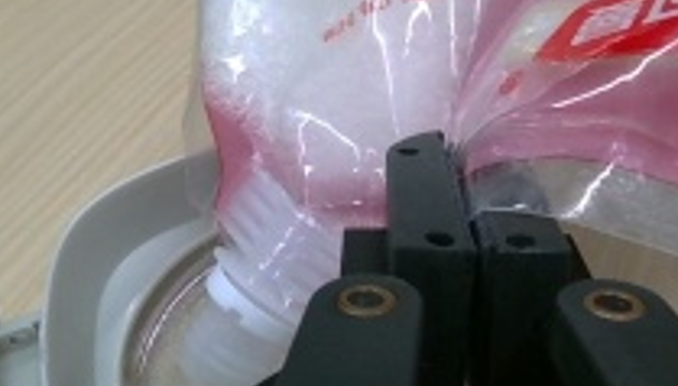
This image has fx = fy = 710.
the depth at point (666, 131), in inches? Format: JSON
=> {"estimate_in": 3.8}
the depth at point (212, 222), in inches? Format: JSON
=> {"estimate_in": 6.2}
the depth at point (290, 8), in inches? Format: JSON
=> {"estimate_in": 5.8}
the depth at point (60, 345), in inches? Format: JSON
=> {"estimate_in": 5.2}
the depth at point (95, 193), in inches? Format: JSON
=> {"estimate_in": 11.8}
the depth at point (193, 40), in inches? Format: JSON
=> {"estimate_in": 14.0}
